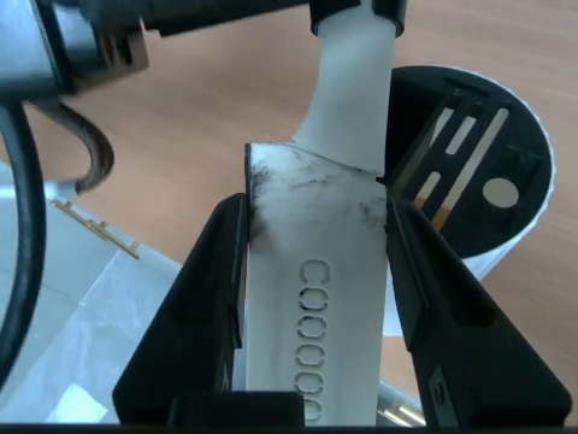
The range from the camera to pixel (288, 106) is 22.1 in.
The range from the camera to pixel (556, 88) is 19.7 in.
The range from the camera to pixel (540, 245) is 16.1 in.
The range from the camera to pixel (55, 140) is 23.4 in.
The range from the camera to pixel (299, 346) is 5.2 in.
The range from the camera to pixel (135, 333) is 49.7 in.
